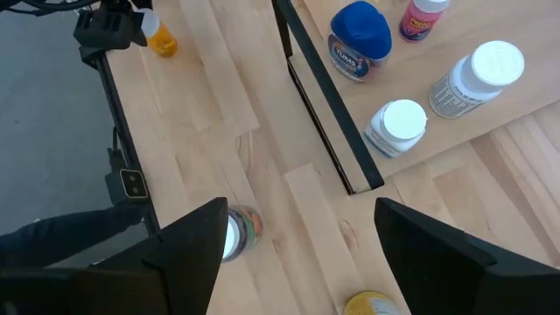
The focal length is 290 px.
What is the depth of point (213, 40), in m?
0.455
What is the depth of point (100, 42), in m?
0.311
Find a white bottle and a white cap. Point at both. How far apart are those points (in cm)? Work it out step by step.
White bottle: at (488, 69), depth ~ 25.2 cm
White cap: at (405, 118), depth ~ 26.8 cm
Gap across the image ~ 8.0 cm
Depth gap = 26.8 - 25.2 = 1.6 cm
Total distance = sqrt(gap across the image**2 + depth gap**2) = sqrt(8.0**2 + 1.6**2) = 8.2 cm
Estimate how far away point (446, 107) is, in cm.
32.2
